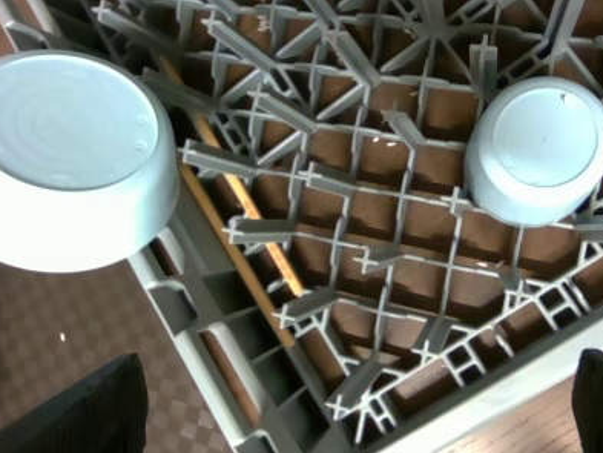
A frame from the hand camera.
Prompt: The surface at 362,249 is how far from the camera?
Response: 0.333 metres

Prompt: Say the depth of the surface at 97,341.
Response: 0.415 metres

Prompt: Guess how far the surface at 424,267 is from the lens.
Response: 0.321 metres

Prompt: From the camera's point of view, is the surface at 450,272 more than 0.15 metres away? Write 1 for yes and 0 for no.
Response: 1

Prompt: Is the surface at 220,166 farther from the camera than the surface at 5,369, or is it the other way around?
Response: the surface at 5,369

